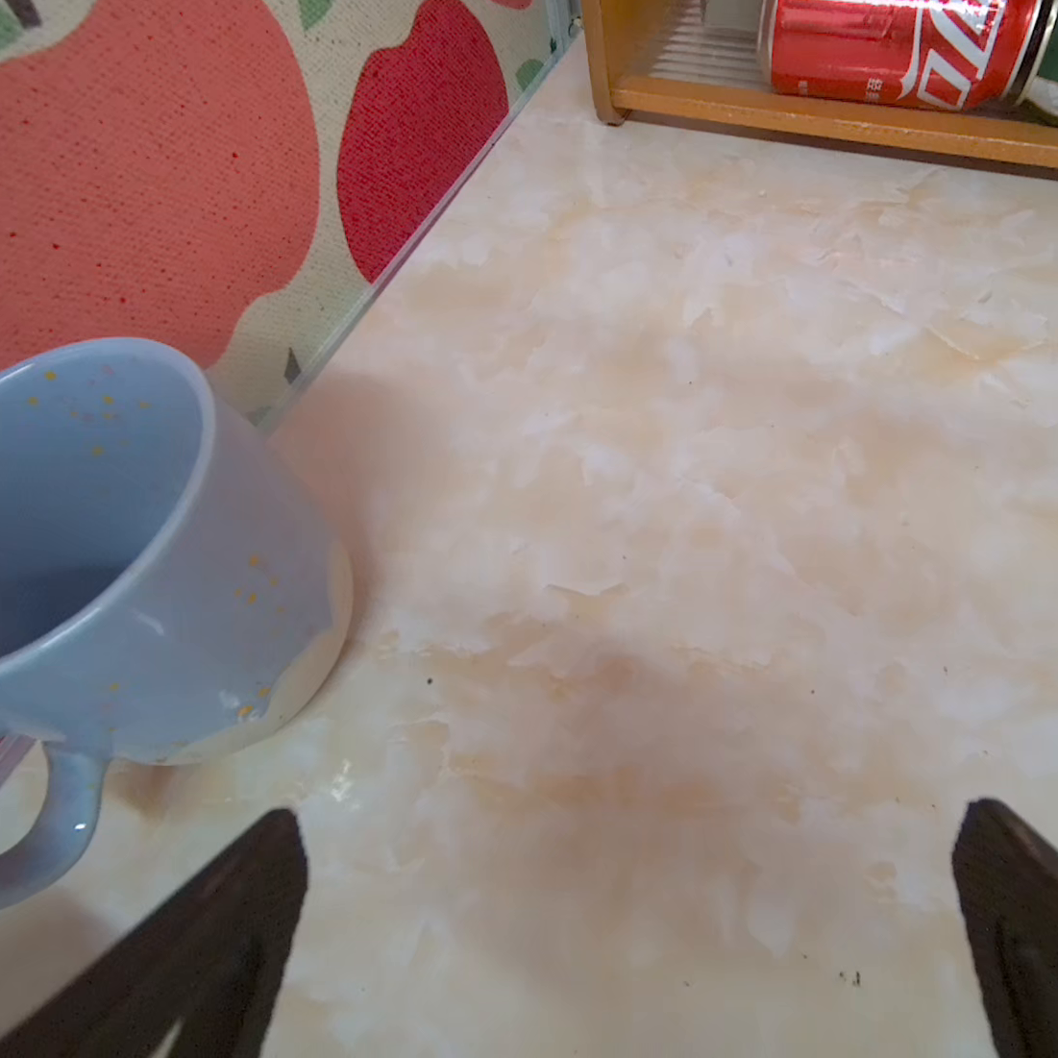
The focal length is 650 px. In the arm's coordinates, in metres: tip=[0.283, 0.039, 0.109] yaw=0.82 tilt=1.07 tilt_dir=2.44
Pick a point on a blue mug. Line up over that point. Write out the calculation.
Blue mug: at (81, 543)
Spot straight below the gripper: (652, 885)
Offset right in the image ≈ -0.175 m
Offset up in the image ≈ 0.085 m
Image right, in the arm's axes = (cos(yaw), sin(yaw)) = (cos(0.82), sin(0.82)) = (0.682, 0.731)
Image up, in the arm's axes = (-sin(yaw), cos(yaw)) = (-0.731, 0.682)
Move = offset right * image right + offset up * image up = -0.175 * (0.682, 0.731) + 0.085 * (-0.731, 0.682) = (-0.181, -0.070) m
Target = tip + move = (0.283, 0.039) + (-0.181, -0.070) = (0.102, -0.031) m
Length of the move = sqrt((-0.181)^2 + (-0.070)^2) = 0.194 m
Lined up before moving (within 0.02 m)? 0.194 >= 0.02, so no
